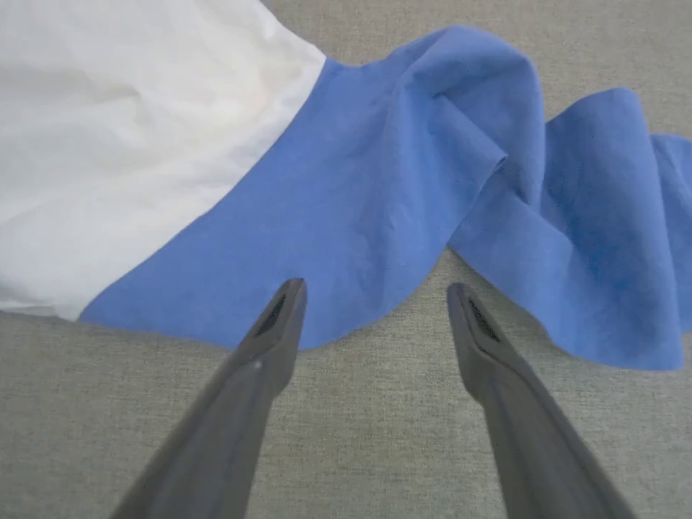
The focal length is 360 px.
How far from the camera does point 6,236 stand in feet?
0.533

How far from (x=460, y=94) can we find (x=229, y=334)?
5.81 inches

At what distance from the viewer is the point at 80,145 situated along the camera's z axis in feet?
0.576

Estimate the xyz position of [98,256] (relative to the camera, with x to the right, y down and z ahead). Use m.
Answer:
(-0.112, -0.002, 0.165)

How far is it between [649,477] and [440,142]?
0.551 ft

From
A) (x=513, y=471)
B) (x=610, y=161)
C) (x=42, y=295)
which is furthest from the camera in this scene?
(x=42, y=295)

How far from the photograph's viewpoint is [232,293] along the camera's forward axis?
6.43 inches

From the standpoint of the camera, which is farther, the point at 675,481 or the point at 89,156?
the point at 89,156

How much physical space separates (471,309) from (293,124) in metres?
0.137

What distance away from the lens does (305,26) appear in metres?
0.211

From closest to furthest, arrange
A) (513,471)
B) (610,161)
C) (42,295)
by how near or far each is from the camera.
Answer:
1. (513,471)
2. (610,161)
3. (42,295)

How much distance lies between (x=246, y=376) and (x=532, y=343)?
0.427 feet

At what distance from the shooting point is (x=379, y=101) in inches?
7.08

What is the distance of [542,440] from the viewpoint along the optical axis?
61 millimetres

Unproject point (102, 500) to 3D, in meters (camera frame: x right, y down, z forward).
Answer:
(-0.101, 0.100, 0.148)

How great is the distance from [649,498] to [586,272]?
97 mm

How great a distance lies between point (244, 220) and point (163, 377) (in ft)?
0.256

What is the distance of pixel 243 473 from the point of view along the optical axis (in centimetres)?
6.6

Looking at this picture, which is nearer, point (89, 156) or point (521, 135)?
point (521, 135)

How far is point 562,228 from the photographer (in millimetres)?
156

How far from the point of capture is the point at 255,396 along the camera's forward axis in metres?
0.074

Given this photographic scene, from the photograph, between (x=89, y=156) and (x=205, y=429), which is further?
(x=89, y=156)

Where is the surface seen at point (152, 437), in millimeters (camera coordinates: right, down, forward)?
(-82, 76, 153)
